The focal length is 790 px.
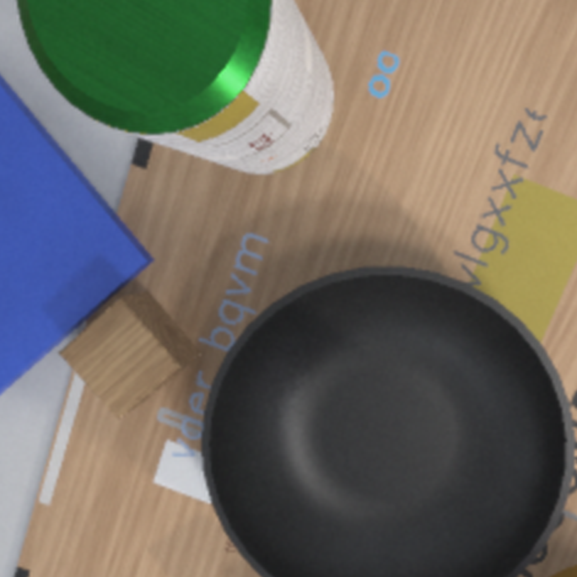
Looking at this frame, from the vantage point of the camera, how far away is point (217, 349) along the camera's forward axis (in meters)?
0.316

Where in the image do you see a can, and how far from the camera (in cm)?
(170,13), 17.4 cm

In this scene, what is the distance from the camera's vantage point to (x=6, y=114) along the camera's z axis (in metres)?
0.313

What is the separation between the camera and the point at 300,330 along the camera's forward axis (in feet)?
0.967

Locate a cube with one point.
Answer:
(128,352)

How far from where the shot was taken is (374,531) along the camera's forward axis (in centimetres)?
30.5

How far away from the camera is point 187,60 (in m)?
0.174

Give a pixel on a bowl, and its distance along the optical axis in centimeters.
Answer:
(389, 445), 30.4 centimeters
